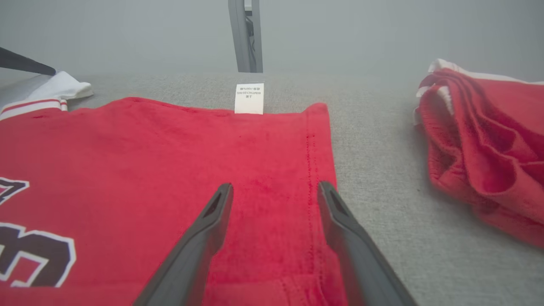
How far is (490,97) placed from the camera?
4.85 inches

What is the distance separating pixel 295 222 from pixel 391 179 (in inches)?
2.96

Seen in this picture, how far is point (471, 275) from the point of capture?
101 millimetres

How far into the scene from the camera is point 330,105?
0.21 metres

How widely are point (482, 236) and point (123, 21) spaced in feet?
2.50

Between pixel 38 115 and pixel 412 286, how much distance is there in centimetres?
32.0

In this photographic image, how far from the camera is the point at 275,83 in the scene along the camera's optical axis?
0.25m

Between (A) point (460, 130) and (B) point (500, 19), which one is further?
(B) point (500, 19)

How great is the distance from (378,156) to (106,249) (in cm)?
18.1

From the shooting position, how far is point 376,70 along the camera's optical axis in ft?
1.71

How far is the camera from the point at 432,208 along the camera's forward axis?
0.413 feet

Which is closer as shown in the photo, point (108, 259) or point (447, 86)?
point (108, 259)

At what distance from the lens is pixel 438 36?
447 mm

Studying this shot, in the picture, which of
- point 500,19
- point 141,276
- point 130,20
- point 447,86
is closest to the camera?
point 141,276

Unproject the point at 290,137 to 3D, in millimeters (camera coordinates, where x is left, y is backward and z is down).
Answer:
(-14, -164, -26)

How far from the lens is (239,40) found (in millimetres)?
524

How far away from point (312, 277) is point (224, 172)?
0.275 feet

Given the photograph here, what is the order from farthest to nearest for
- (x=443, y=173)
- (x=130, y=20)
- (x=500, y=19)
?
(x=130, y=20), (x=500, y=19), (x=443, y=173)

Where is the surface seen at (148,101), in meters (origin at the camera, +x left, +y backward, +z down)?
(0.109, -0.184, -0.061)

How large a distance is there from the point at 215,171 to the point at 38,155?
145 mm

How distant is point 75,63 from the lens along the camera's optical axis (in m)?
0.61

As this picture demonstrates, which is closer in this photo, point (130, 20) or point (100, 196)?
point (100, 196)

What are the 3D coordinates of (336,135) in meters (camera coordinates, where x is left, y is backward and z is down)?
(-0.053, -0.174, -0.029)
